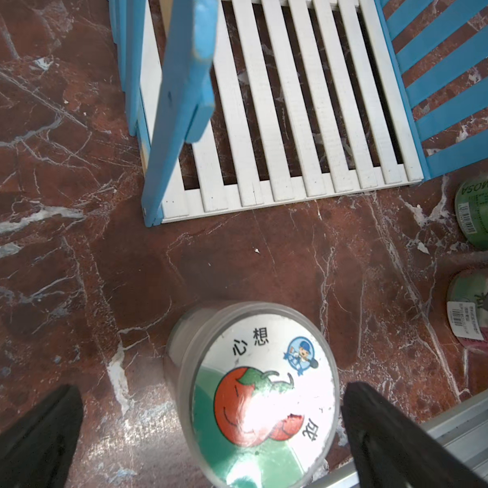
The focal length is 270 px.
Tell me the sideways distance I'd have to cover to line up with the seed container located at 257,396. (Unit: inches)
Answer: right: 0.9 in
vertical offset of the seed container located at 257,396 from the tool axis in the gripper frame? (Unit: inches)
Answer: down: 1.3 in
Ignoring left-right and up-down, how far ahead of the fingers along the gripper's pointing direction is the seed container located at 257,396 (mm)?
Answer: 23 mm
